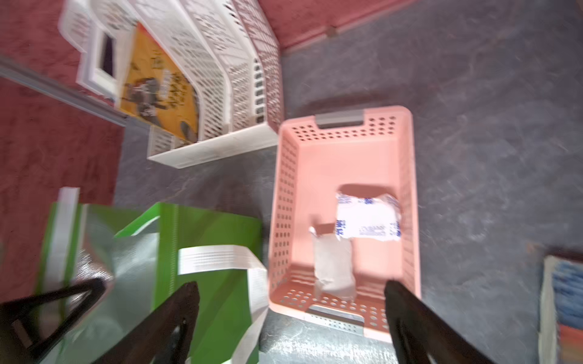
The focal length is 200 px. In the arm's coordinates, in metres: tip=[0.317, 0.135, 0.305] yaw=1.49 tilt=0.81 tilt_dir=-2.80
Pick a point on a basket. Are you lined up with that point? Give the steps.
Basket: at (331, 154)
Where the gripper would land if it went straight down: (355, 251)
Offset right in the image ≈ -0.034 m
Offset up in the image ≈ 0.173 m
Image right, in the arm's axes = (cos(yaw), sin(yaw)) = (cos(1.49), sin(1.49)) = (0.081, 0.997)
Image up, in the arm's axes = (-sin(yaw), cos(yaw)) = (-0.997, 0.081)
Move = offset right * image right + offset up * image up = -0.034 * (0.081, 0.997) + 0.173 * (-0.997, 0.081) = (-0.175, -0.020) m
Target = tip + move = (0.317, 0.135) + (-0.175, -0.020) = (0.142, 0.115) m
Length of the move = sqrt((-0.175)^2 + (-0.020)^2) = 0.176 m
Lined up (within 0.02 m)? 0.176 >= 0.02, so no
